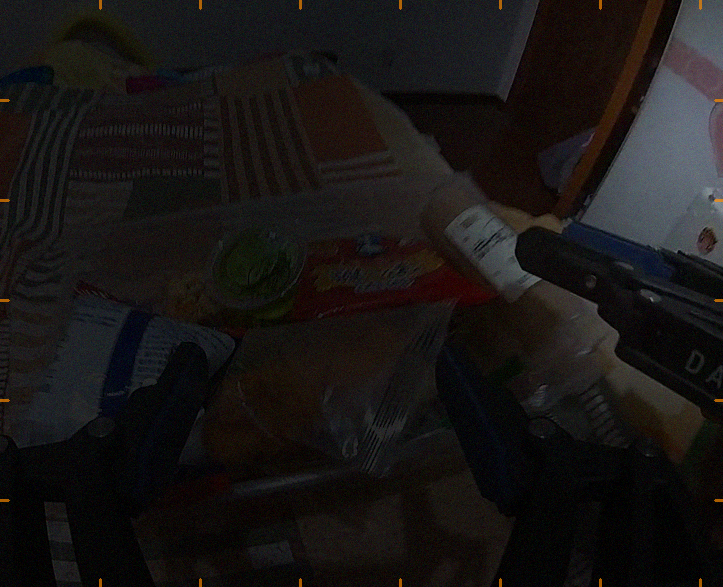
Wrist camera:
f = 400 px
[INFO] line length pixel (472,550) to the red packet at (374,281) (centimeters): 15.1
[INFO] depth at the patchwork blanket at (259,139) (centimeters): 49.4
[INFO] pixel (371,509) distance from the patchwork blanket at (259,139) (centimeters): 46.8
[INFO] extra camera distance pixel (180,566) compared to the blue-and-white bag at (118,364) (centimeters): 3.0
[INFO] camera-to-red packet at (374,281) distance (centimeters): 18.2
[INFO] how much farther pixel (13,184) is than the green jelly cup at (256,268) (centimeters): 14.8
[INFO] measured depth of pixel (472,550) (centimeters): 16.9
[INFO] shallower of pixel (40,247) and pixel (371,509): pixel (371,509)
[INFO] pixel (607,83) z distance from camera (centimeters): 135.8
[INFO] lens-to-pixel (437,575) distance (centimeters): 15.9
